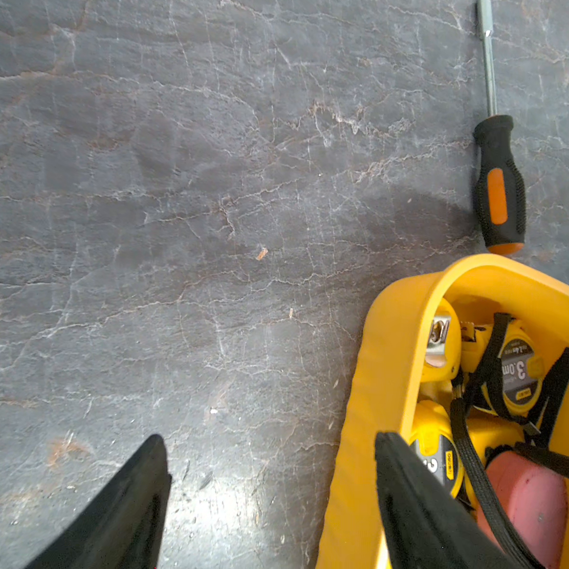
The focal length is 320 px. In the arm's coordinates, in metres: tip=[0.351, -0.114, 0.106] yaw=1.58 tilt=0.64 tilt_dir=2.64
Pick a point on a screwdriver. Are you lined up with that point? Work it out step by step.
Screwdriver: pixel (497, 184)
Spot straight below the gripper: (212, 381)
Error right in the image ≈ 0.200 m
Error up in the image ≈ 0.120 m
Image right, in the arm's axes = (cos(yaw), sin(yaw)) = (cos(1.58), sin(1.58)) = (-0.009, 1.000)
Image up, in the arm's axes = (-sin(yaw), cos(yaw)) = (-1.000, -0.009)
Move = error right * image right + error up * image up = 0.200 * (-0.009, 1.000) + 0.120 * (-1.000, -0.009) = (-0.122, 0.199) m
Target = tip + move = (0.351, -0.114) + (-0.122, 0.199) = (0.229, 0.085) m
Length of the move = sqrt((-0.122)^2 + 0.199^2) = 0.233 m
Lined up (within 0.02 m)? 0.233 >= 0.02, so no
